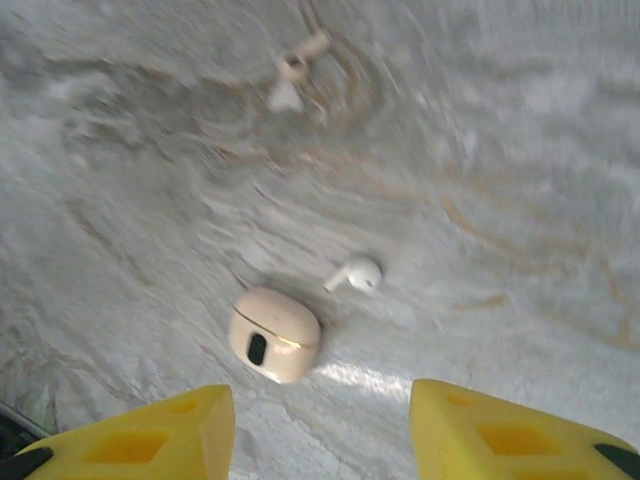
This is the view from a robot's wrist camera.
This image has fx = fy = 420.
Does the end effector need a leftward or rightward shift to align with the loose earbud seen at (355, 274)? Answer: For the loose earbud seen at (355, 274), it's right.
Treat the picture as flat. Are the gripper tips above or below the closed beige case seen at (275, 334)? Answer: In the picture, the gripper tips are below the closed beige case seen at (275, 334).
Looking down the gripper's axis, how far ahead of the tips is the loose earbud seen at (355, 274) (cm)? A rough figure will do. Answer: That'd be 12 cm.
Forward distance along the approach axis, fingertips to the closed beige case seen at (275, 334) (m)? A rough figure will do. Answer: Approx. 0.11 m.
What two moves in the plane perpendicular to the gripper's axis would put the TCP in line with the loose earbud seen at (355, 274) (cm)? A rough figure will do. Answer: To line the gripper up with the loose earbud seen at (355, 274) in its own frame, it should move 2 cm to the right and 3 cm down.
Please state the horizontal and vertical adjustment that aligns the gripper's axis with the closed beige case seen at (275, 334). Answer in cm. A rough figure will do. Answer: Move 2 cm to the left and 6 cm down.
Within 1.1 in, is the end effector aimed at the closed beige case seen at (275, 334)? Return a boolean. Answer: false
